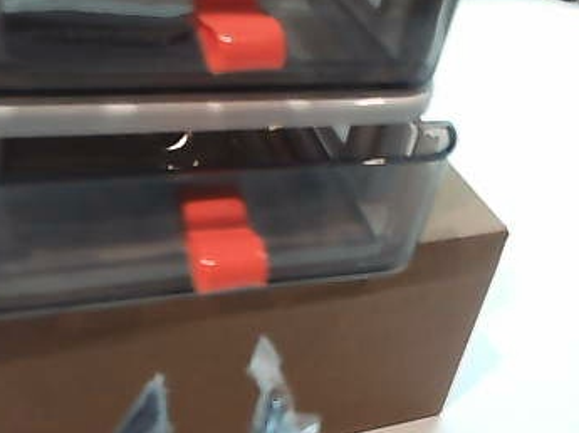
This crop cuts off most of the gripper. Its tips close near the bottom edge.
Along the tool's pointing axis, how far past the tip is the drawer located at <36, 222> (millimeters)? Answer in a sentence. Counting only the direction the gripper points, the drawer located at <36, 222> is ahead of the jaw tips by 88 mm.
Relative to the gripper, how far over to the left or right is the drawer located at <36, 222> (millimeters)? Answer in a sentence. Centering the tool tip on the drawer located at <36, 222> calls for a sideways translation of 54 mm left.
